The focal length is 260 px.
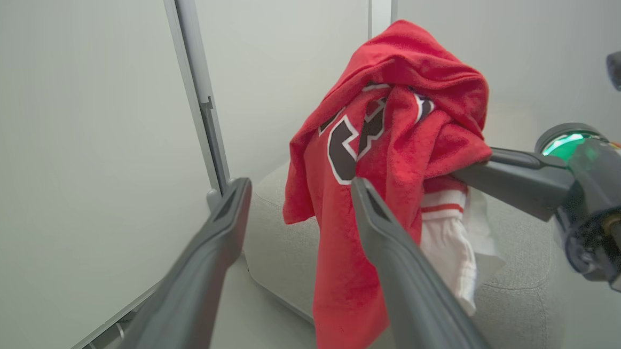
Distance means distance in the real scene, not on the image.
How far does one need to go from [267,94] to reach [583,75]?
1125mm

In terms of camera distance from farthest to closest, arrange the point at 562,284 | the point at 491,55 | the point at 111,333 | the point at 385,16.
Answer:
the point at 385,16, the point at 491,55, the point at 111,333, the point at 562,284

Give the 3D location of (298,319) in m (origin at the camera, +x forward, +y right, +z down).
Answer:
(0.656, -0.028, 0.362)

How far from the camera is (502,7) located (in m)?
0.943

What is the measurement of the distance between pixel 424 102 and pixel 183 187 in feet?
2.279

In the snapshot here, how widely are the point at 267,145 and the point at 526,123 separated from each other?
82.4 centimetres

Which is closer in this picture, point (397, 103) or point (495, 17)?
point (397, 103)

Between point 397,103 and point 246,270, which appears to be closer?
point 397,103

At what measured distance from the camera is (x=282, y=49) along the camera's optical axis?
89.3 cm

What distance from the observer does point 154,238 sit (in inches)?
26.13

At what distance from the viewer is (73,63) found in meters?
0.457

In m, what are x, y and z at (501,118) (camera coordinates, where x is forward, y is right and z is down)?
(0.808, 0.601, -0.178)

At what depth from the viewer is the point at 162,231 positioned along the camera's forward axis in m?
0.679

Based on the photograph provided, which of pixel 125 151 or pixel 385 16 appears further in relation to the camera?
pixel 385 16

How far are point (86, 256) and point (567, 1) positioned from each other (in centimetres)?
158.6

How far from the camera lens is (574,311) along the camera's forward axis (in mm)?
576

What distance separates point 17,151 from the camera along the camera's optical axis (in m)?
0.420

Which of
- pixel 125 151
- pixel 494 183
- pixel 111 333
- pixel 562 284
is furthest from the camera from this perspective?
pixel 111 333

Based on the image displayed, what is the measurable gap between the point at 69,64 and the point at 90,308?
516 mm

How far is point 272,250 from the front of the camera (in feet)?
1.717

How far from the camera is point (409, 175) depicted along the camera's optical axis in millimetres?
137

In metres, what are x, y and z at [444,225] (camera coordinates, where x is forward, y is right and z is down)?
(0.151, 0.077, 0.029)

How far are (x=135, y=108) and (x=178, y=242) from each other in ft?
1.214
